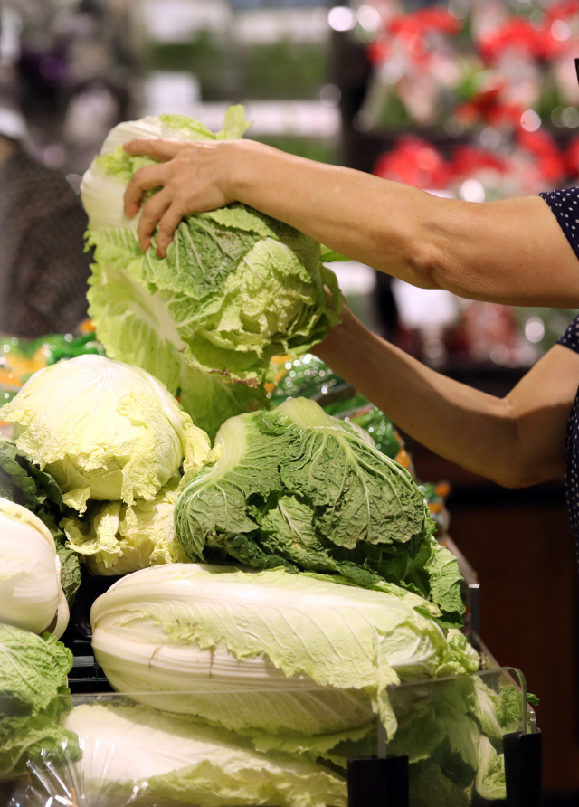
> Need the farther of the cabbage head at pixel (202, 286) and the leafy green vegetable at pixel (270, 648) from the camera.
Looks like the cabbage head.
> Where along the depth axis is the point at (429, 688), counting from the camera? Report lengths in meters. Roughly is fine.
Its depth is about 0.97 meters.
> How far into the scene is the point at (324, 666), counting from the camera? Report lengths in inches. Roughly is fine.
Its depth is about 38 inches.
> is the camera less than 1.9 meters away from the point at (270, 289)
yep
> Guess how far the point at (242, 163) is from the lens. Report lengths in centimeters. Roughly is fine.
The camera is 119 centimeters from the point at (242, 163).
